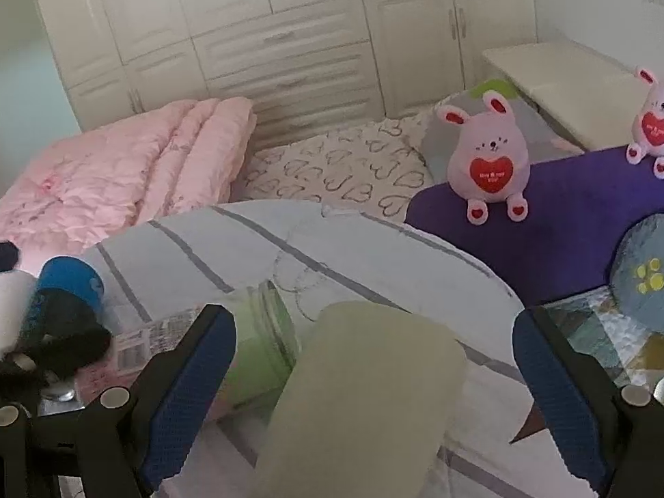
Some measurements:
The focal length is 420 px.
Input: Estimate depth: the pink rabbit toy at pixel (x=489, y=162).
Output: 0.514 m.
